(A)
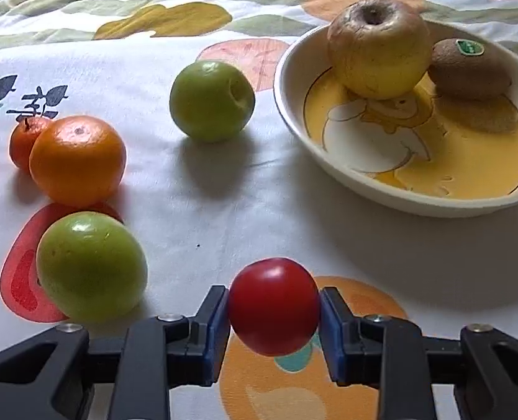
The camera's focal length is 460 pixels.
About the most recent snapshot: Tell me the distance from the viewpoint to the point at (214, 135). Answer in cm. 28.3 centimetres
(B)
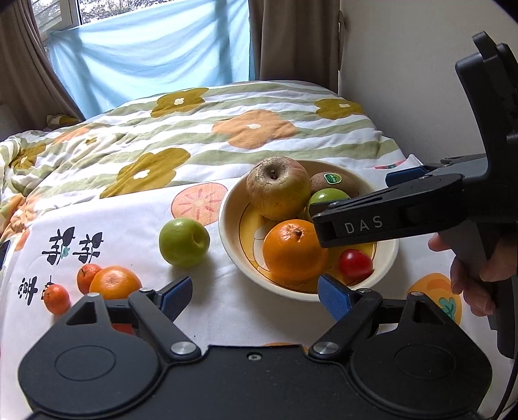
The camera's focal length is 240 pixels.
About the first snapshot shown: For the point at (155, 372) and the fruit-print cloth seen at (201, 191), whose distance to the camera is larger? the fruit-print cloth seen at (201, 191)
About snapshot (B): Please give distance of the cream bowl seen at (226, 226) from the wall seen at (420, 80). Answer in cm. 94.0 centimetres
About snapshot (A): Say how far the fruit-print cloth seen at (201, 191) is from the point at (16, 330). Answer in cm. 13.5 centimetres
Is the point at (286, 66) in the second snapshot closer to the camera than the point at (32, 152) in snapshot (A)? no
